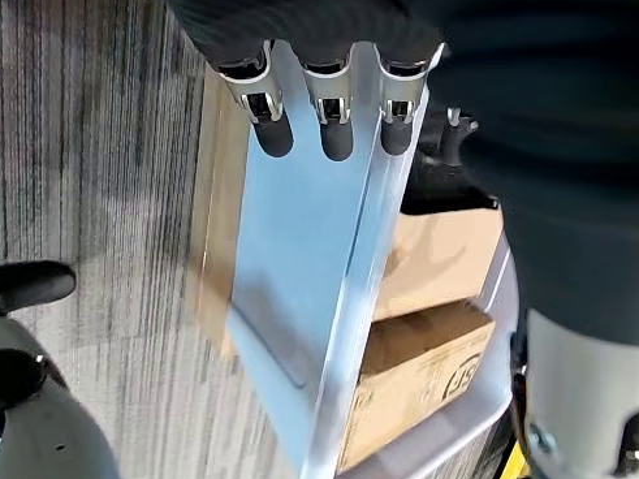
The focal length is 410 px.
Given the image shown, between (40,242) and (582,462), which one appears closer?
(582,462)

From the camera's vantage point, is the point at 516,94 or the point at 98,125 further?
the point at 98,125

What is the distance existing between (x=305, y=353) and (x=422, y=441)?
213 mm

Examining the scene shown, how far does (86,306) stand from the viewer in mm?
650

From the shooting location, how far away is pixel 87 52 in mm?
524

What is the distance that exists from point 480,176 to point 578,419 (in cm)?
5.4

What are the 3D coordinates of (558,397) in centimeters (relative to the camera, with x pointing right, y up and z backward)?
(4.8, -3.2, -7.8)

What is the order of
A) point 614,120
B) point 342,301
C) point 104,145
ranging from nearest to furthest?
point 614,120 < point 342,301 < point 104,145

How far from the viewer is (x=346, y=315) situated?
9.93 inches

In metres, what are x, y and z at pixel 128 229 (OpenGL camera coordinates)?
(-0.279, 0.014, -0.632)

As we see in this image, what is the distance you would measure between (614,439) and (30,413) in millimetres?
329

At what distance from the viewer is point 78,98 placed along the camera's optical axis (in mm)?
539

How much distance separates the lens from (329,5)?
7.6 centimetres

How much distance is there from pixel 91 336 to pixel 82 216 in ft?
0.649

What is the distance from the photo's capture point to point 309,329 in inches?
14.80

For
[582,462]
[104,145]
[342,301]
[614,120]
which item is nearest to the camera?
[614,120]

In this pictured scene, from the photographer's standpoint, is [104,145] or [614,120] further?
[104,145]

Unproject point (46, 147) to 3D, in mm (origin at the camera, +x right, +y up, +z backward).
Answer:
(-339, 115, -547)

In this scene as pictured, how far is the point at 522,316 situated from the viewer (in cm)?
8.0

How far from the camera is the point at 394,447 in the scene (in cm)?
46.4

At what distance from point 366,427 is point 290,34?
0.411 metres

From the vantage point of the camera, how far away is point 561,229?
0.058 meters

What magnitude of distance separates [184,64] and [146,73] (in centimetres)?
4.9
